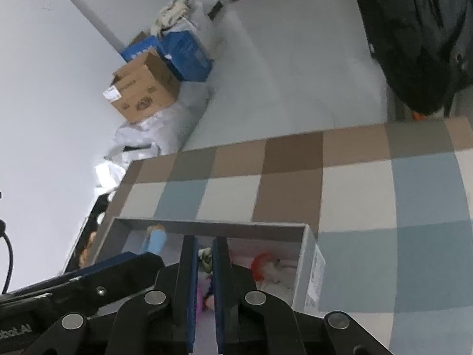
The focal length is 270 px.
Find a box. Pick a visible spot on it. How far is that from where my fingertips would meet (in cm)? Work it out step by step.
Where the fingertips would meet: pixel (207, 248), depth ≈ 12.9 cm
Box: pixel (143, 86), depth ≈ 106.5 cm
Forward = object depth - fingertip depth = 106.5 - 12.9 = 93.6 cm
Right of the fingertips ≈ -25.9 cm
Down from the fingertips ≈ -40.3 cm
Distance = √(forward² + right² + down²) = √(93.6² + (-25.9)² + (-40.3)²) = 105.1 cm
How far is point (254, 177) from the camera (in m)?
0.266
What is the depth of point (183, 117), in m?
1.106
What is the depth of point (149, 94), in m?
1.089
